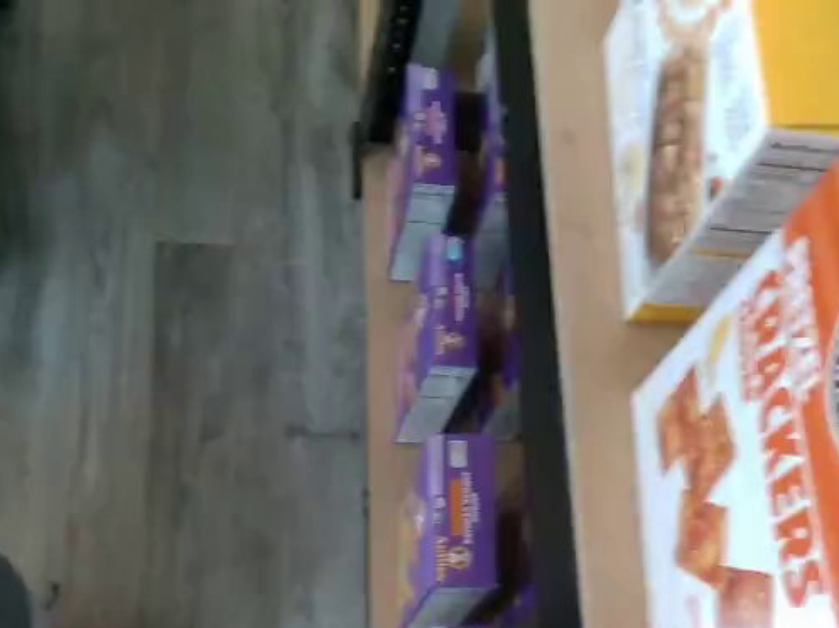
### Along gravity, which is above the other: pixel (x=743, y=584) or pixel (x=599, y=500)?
pixel (x=743, y=584)

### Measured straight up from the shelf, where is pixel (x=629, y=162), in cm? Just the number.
2.2

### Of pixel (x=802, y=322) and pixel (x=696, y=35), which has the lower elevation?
pixel (x=696, y=35)

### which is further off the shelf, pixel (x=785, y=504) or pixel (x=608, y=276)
pixel (x=785, y=504)

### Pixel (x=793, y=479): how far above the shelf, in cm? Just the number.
12.2

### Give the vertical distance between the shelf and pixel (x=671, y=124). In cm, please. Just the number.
6.9

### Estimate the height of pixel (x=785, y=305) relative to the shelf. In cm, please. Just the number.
12.9

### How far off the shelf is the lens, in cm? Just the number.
36.9

